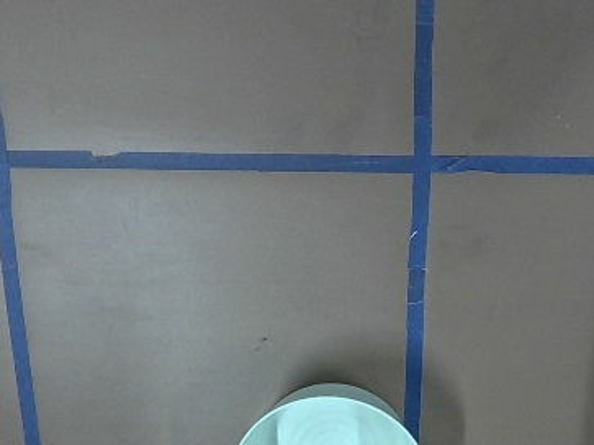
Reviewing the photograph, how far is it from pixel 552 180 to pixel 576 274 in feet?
0.191

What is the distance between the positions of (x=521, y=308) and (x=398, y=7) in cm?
18.6

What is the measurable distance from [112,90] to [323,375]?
0.206 metres

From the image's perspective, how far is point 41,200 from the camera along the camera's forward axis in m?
0.459

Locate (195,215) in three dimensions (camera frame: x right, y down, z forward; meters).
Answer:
(-0.059, -0.004, 0.452)

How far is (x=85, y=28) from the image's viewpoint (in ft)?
1.433

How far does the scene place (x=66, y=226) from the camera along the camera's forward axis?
18.14 inches

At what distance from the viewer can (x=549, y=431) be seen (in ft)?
1.500

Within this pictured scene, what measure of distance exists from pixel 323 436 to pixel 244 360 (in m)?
0.068

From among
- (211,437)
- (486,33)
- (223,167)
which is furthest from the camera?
(211,437)

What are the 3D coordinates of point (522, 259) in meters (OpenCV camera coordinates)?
(0.133, 0.021, 0.437)

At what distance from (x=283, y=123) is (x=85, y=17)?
0.393ft

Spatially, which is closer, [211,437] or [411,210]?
[411,210]

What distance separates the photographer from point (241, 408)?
47.3 cm

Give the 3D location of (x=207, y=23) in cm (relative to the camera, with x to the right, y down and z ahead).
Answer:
(-4.8, -10.7, 42.9)

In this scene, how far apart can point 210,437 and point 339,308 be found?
0.120m

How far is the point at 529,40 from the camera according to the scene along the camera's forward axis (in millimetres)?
413

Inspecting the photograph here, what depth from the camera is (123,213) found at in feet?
1.497

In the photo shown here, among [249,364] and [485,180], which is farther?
[249,364]

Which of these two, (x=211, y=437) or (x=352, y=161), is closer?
(x=352, y=161)

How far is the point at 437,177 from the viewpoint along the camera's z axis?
1.421 ft

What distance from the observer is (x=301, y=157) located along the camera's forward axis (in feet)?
1.441

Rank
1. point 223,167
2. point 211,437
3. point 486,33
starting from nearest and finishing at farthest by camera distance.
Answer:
point 486,33 → point 223,167 → point 211,437
